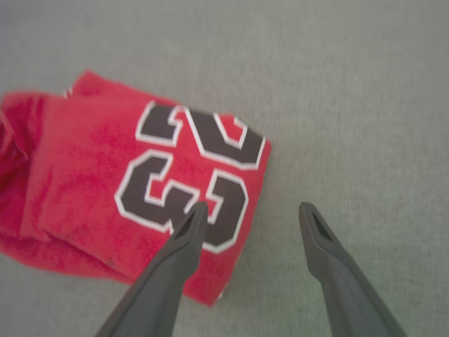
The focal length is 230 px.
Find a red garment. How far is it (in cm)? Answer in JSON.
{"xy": [54, 190], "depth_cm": 13.5}
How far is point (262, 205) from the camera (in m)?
0.172
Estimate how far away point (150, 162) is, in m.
0.136
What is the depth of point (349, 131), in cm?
19.1
